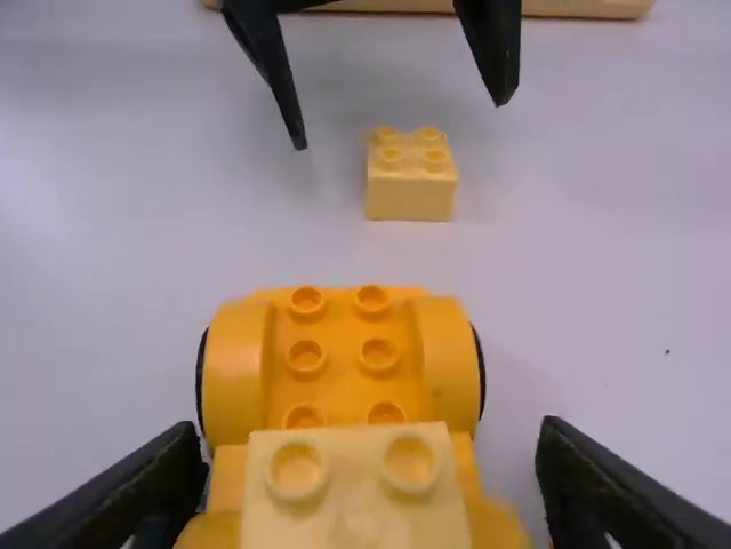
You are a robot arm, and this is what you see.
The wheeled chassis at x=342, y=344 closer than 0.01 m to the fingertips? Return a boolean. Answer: False
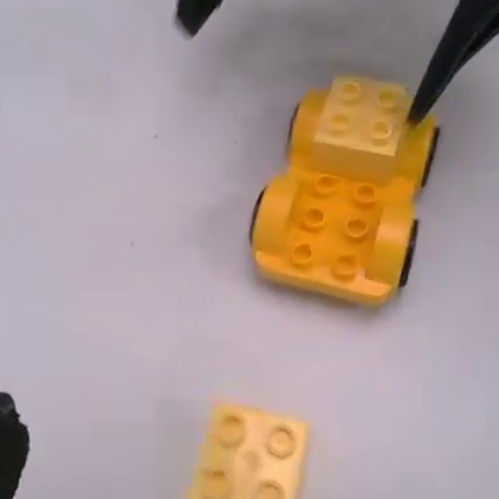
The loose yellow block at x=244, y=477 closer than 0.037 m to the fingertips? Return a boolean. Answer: False
